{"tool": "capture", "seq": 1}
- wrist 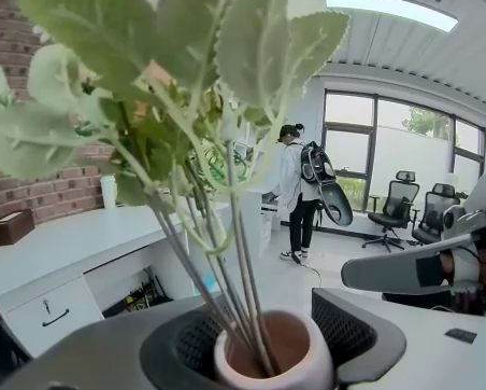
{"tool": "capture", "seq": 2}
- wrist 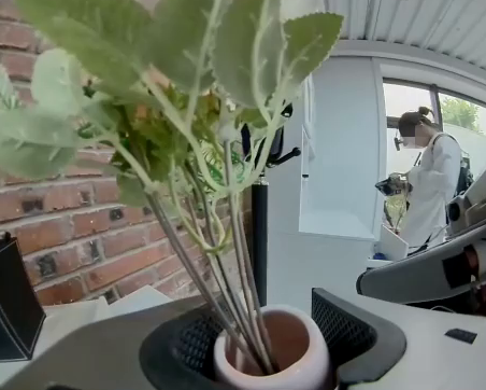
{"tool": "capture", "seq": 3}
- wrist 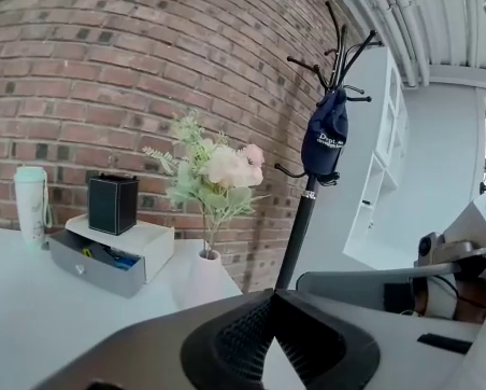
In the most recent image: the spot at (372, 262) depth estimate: 0.56 m
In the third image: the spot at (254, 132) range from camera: 0.64 m
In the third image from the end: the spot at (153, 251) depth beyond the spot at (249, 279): 0.98 m
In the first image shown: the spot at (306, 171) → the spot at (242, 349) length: 1.63 m
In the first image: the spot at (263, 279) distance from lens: 1.45 m
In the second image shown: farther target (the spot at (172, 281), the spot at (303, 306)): The spot at (303, 306)
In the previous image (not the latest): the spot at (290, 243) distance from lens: 0.74 m
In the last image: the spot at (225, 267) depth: 0.70 m
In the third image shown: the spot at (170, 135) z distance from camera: 0.49 m
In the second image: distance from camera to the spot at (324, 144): 1.63 m
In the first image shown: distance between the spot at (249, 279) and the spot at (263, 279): 1.60 m
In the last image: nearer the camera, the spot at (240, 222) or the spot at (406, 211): The spot at (240, 222)
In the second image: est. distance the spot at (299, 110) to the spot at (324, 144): 1.15 m
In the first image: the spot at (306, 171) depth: 1.53 m
